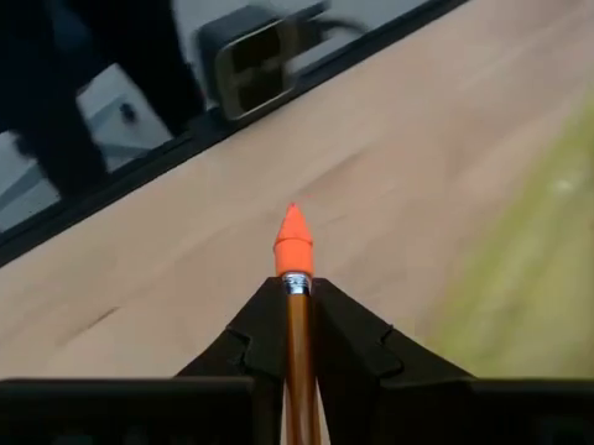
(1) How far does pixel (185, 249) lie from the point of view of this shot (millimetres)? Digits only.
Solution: 184
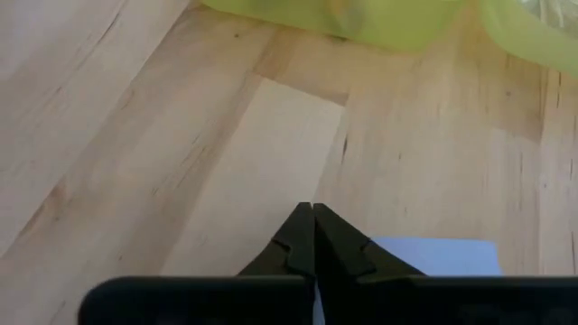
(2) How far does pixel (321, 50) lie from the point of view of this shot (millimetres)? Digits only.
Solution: 143
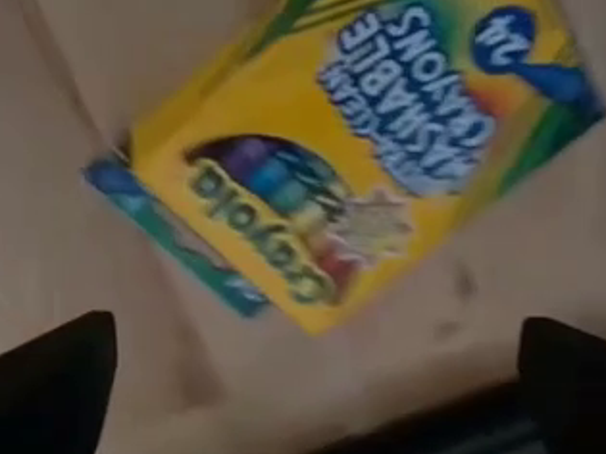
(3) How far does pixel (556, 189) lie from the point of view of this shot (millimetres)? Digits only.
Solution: 197
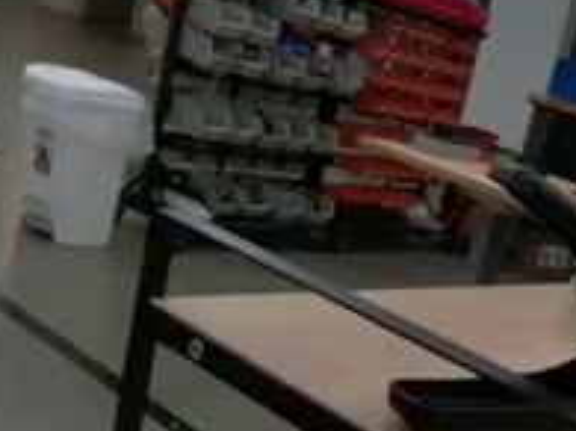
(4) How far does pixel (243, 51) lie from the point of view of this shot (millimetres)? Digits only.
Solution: 4041
